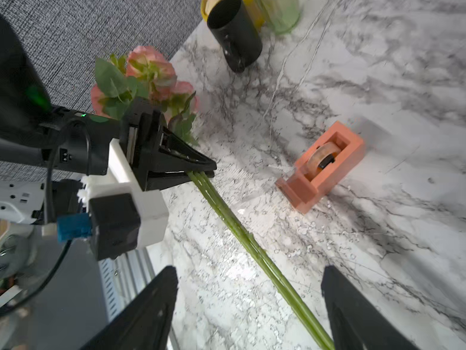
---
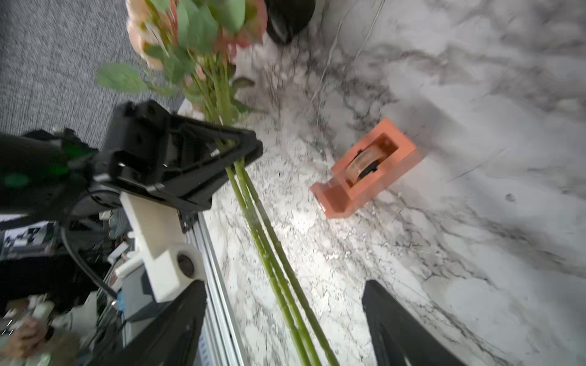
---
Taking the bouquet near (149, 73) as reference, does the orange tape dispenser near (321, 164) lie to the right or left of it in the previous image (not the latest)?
right

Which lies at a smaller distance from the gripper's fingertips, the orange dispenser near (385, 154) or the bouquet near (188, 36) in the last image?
the orange dispenser

